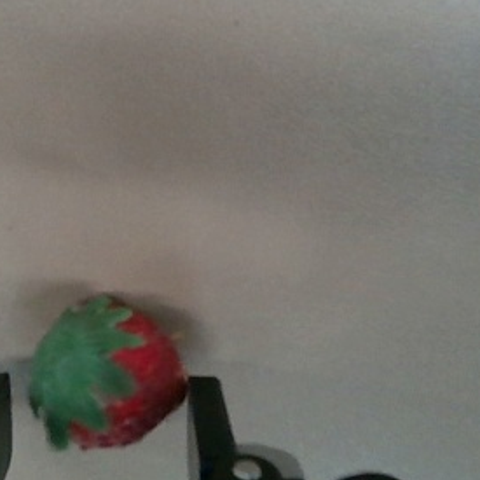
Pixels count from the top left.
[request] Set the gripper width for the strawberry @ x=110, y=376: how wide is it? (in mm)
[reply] ~33 mm
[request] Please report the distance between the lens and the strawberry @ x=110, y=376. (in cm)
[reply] ~14.0 cm
